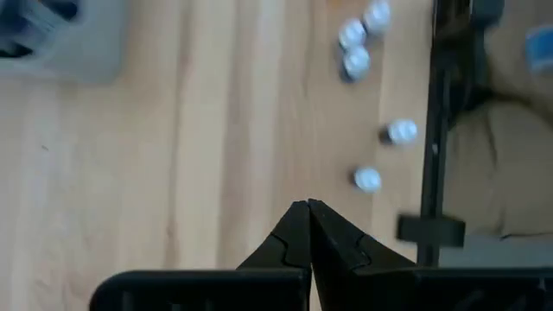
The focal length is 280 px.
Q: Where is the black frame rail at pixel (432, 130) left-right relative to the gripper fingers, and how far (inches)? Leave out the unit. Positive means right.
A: 5.2
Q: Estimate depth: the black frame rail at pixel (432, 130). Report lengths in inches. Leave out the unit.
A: 10.1
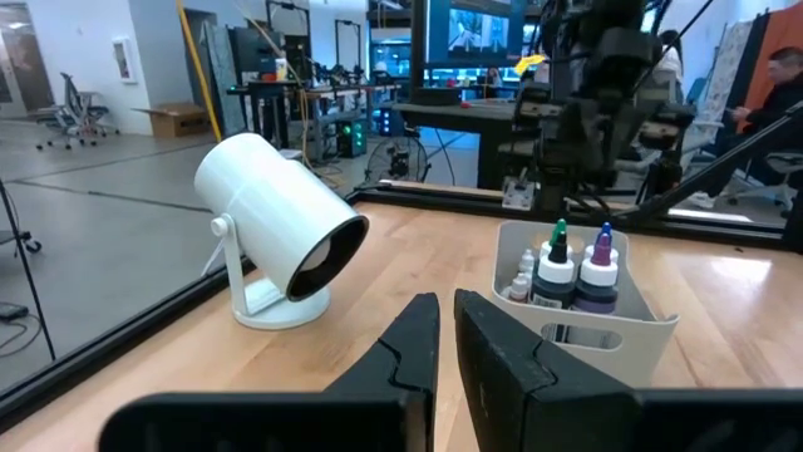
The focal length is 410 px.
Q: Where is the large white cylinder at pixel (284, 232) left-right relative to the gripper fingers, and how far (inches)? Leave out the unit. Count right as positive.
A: -4.7
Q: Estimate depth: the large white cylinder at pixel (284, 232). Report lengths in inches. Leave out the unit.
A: 14.4
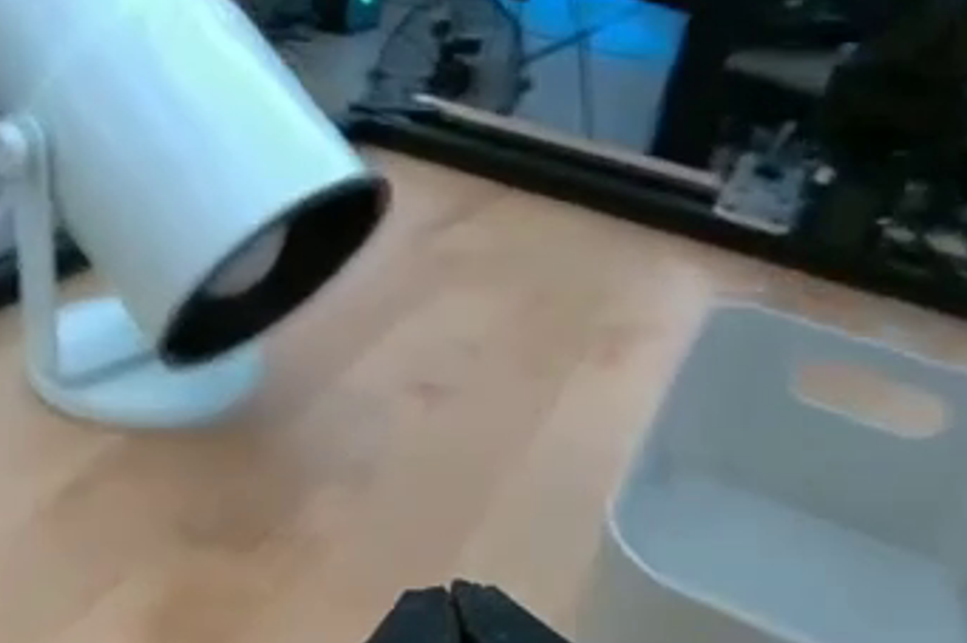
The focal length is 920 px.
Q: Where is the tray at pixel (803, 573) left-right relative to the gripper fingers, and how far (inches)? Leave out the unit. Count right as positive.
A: 6.5
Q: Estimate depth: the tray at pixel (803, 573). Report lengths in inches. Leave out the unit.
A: 14.2
